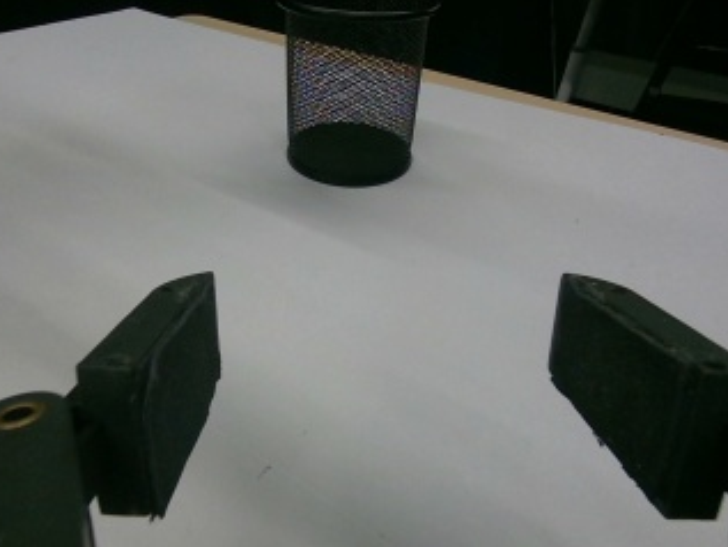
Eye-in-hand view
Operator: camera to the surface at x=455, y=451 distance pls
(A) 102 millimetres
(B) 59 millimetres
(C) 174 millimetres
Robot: C
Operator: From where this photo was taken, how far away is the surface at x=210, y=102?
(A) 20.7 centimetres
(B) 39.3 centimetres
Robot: B
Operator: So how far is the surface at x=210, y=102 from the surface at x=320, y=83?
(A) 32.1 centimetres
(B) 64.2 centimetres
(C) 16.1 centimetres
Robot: C
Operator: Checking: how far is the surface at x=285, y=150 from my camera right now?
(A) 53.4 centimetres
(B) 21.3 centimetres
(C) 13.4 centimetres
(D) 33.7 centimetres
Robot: D
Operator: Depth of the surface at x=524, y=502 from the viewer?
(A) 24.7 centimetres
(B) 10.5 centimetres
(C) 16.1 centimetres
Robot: C
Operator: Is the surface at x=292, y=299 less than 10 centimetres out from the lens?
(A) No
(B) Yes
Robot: A
